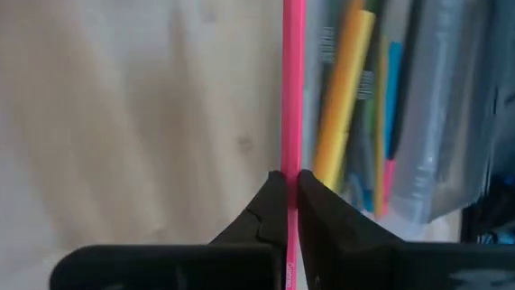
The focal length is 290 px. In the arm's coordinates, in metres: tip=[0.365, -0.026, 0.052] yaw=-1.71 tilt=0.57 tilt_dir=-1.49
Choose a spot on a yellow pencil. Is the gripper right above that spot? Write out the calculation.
Yellow pencil: pixel (360, 18)
Where the gripper would land: (215, 142)
Offset right in the picture ≈ 0.087 m
Offset up in the picture ≈ 0.069 m
Picture right, in the arm's axes = (cos(yaw), sin(yaw)) = (cos(-1.71), sin(-1.71)) = (-0.139, -0.990)
Picture up, in the arm's axes = (-sin(yaw), cos(yaw)) = (0.990, -0.139)
Move = offset right * picture right + offset up * picture up = 0.087 * (-0.139, -0.990) + 0.069 * (0.990, -0.139) = (0.056, -0.096) m
Target = tip + move = (0.365, -0.026) + (0.056, -0.096) = (0.421, -0.122) m
Length of the move = sqrt(0.056^2 + (-0.096)^2) = 0.111 m
Lined up (within 0.02 m)? 0.111 >= 0.02, so no
